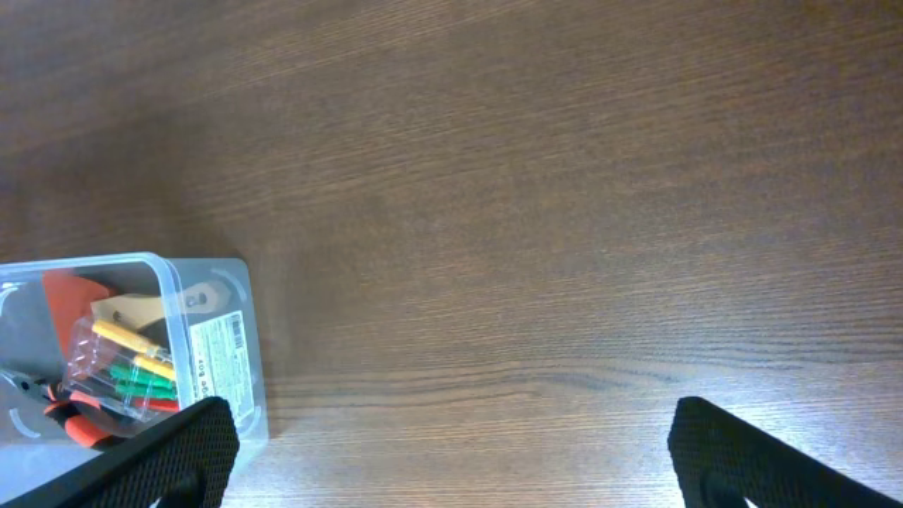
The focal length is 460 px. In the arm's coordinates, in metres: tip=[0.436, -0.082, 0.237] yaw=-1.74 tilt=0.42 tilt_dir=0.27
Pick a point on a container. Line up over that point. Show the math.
Container: pixel (208, 339)
Where the gripper would land: (512, 285)
Offset right in the image ≈ -0.203 m
Offset up in the image ≈ -0.035 m
Image right, in the arm's axes = (cos(yaw), sin(yaw)) = (cos(-1.74), sin(-1.74)) = (-0.168, -0.986)
Image up, in the arm's axes = (-sin(yaw), cos(yaw)) = (0.986, -0.168)
Move = offset right * image right + offset up * image up = -0.203 * (-0.168, -0.986) + (-0.035) * (0.986, -0.168) = (0.000, 0.206) m
Target = tip + move = (0.436, -0.082) + (0.000, 0.206) = (0.436, 0.124) m
Length of the move = sqrt(0.000^2 + 0.206^2) = 0.206 m
Lined up before the move (within 0.02 m)? 0.206 >= 0.02, so no
